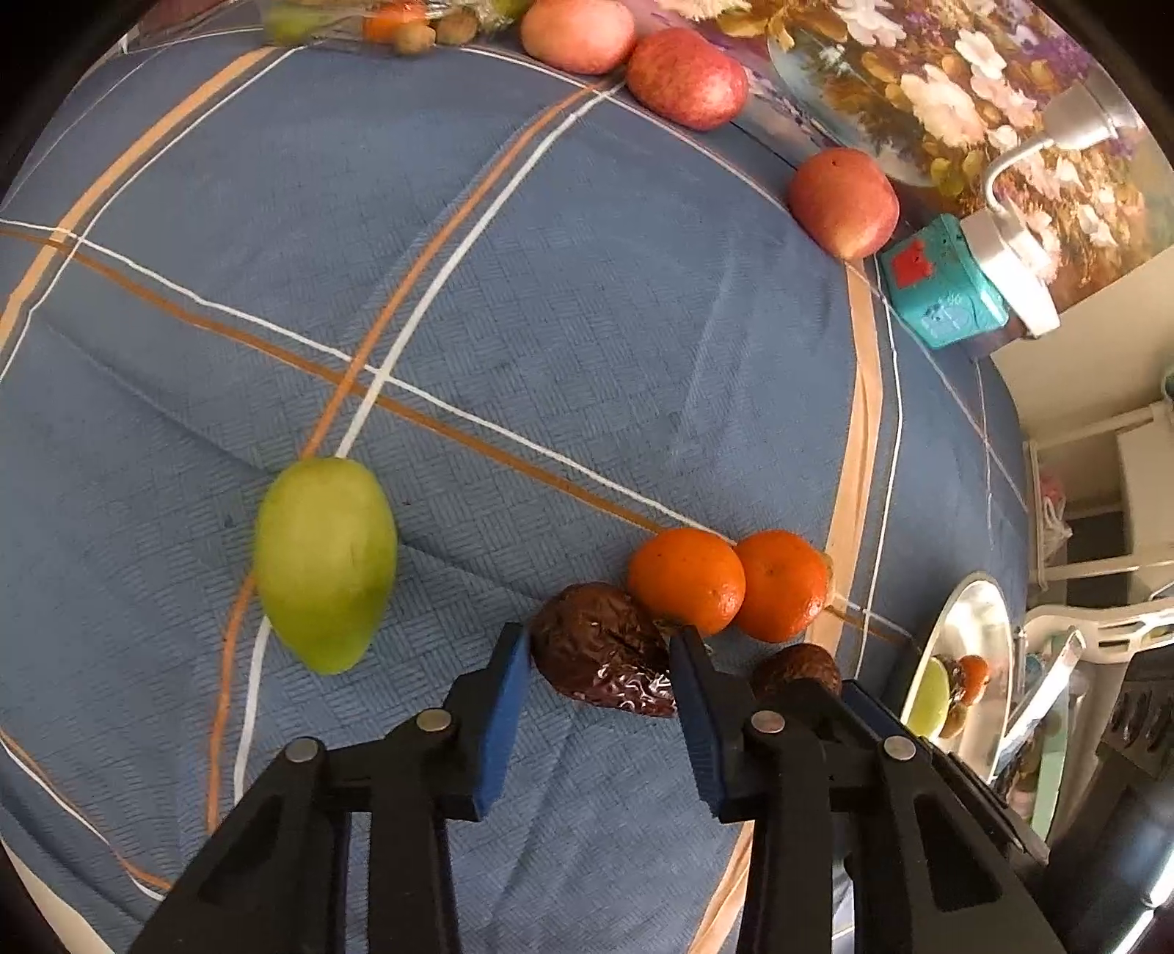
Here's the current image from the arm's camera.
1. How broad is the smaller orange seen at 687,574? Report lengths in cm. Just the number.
3.4
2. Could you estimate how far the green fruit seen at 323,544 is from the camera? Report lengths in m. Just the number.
0.085
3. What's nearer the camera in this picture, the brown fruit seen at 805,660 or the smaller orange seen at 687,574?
smaller orange
